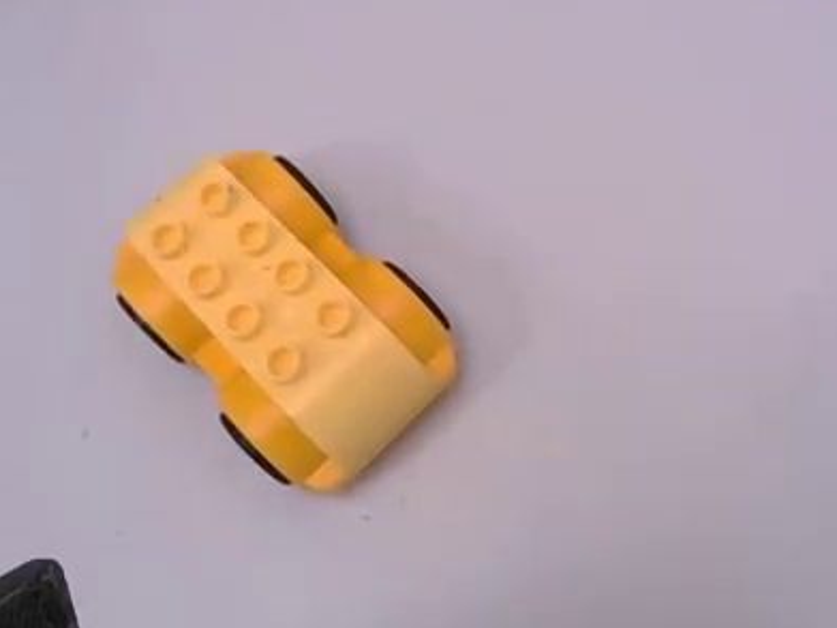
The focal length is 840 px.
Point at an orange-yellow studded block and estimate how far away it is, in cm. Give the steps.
Position in the image: (326, 350)
Opposite edges: (160, 197), (397, 434)
Size in pixels = √((397 − 160)² + (434 − 197)²) = 335 px
Physical size ≈ 8.8 cm
Depth = focal length × physical size / size in pixels = 840 × 8.8 / 335 = 22.1 cm
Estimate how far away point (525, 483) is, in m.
0.226
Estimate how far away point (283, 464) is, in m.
0.207
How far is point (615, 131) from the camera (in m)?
0.259
